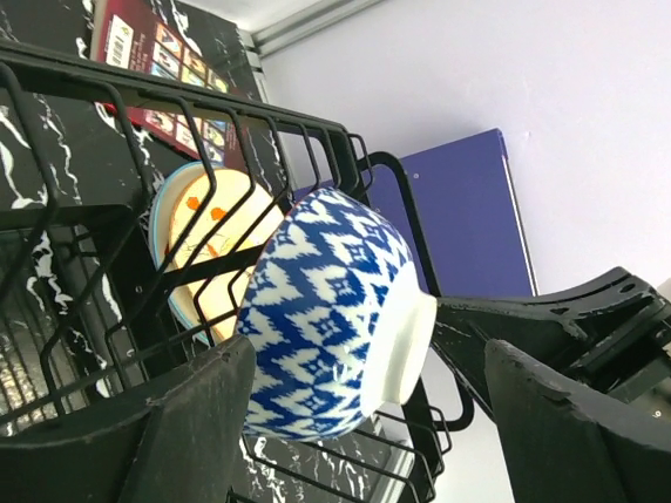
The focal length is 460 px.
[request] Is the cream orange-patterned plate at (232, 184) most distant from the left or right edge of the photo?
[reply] right
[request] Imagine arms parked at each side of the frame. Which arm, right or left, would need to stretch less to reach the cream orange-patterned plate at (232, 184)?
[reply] left
